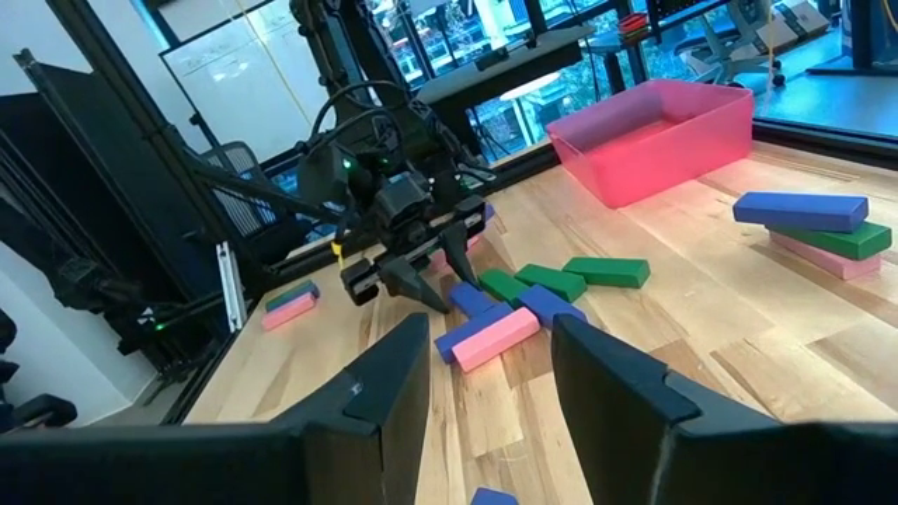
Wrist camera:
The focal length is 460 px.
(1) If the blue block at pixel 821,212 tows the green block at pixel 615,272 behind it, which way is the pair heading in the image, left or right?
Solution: Right.
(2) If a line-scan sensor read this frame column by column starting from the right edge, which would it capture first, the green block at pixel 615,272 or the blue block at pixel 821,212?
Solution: The blue block.
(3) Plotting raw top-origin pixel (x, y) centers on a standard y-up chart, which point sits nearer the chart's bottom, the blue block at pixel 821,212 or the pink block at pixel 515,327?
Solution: The blue block.
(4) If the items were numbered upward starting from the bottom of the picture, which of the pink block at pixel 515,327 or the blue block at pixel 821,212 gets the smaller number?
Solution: The pink block.
